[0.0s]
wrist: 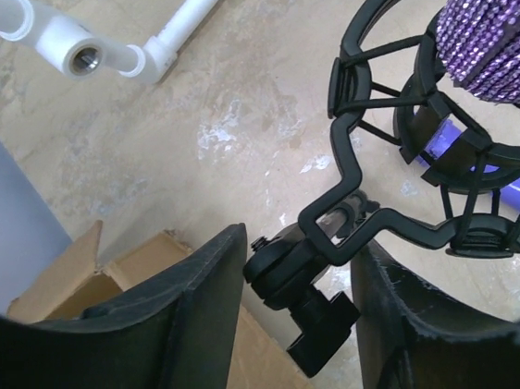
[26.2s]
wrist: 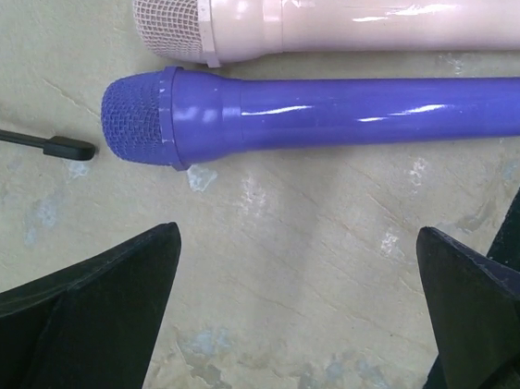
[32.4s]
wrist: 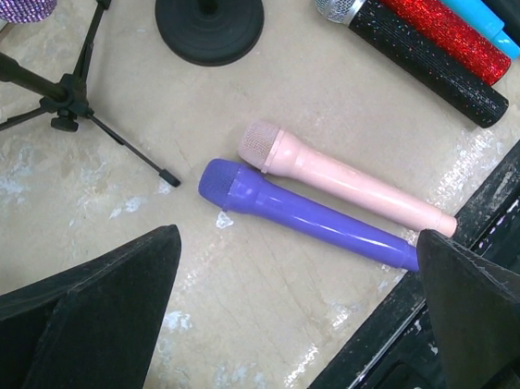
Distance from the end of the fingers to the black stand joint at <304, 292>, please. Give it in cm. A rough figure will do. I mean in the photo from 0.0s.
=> It measures 4 cm.
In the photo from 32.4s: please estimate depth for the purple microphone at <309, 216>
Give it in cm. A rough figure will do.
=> About 38 cm from the camera.
